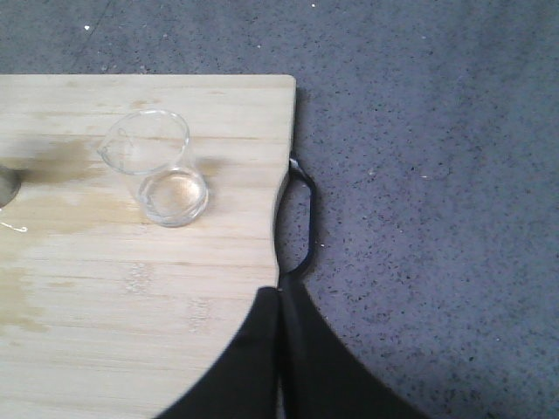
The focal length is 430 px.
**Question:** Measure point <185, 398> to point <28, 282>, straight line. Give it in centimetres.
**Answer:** About 23.9 cm.

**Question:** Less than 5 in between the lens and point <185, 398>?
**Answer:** yes

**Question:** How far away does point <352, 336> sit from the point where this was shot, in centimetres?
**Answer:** Estimated at 24.8 cm.

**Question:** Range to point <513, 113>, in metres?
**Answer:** About 0.339 m from the camera.

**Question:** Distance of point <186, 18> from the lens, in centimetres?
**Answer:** The depth is 44.5 cm.

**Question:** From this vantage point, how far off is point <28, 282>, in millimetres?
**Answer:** 261 mm.

